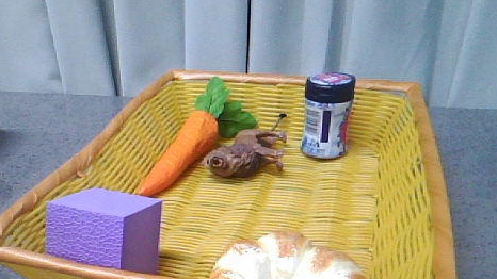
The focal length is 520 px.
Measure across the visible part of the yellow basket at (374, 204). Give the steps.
True span ≈ 29.9 cm
Edge pixels: (23, 197), (449, 220)
Apparent span = √((449 - 23)² + (220 - 197)²) = 427 px
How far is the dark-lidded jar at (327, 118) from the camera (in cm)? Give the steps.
True span ≈ 8.5 cm
Edge pixels: (325, 157), (331, 72)
Apparent span = √((331 - 325)² + (157 - 72)²) = 85 px
Distance from the camera = focal length × true span / apparent span = 520 × 8.5 / 85 = 52.0 cm
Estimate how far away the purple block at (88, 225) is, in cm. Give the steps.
True span ≈ 8.0 cm
Edge pixels: (46, 219), (159, 236)
Apparent span = √((159 - 46)² + (236 - 219)²) = 114 px
Distance from the camera = focal length × true span / apparent span = 520 × 8.0 / 114 = 36.5 cm
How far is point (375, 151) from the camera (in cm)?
55.9
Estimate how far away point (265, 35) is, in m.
0.679
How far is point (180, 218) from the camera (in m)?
0.475
